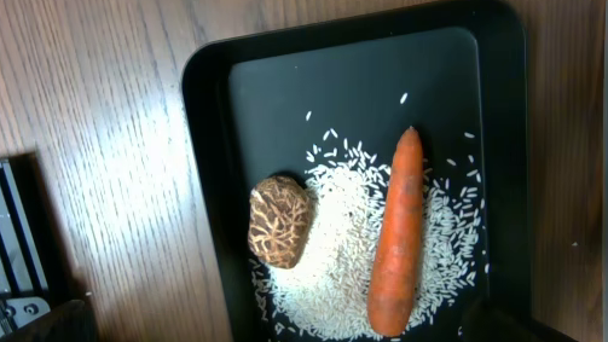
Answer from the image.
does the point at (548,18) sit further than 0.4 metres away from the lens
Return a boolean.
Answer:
false
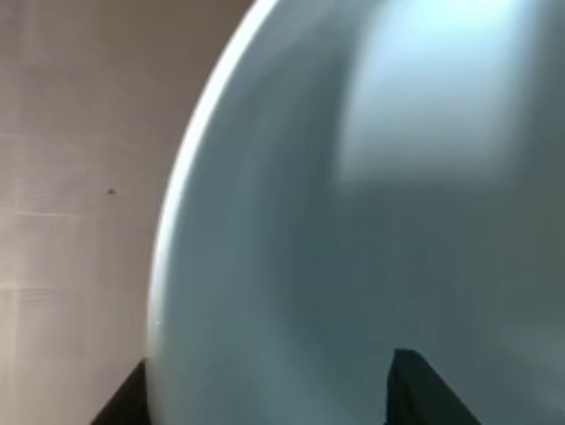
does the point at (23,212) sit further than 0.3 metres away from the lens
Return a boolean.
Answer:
false
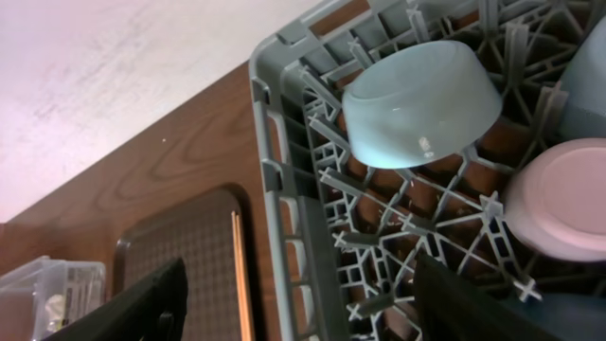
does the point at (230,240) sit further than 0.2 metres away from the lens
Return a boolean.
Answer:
true
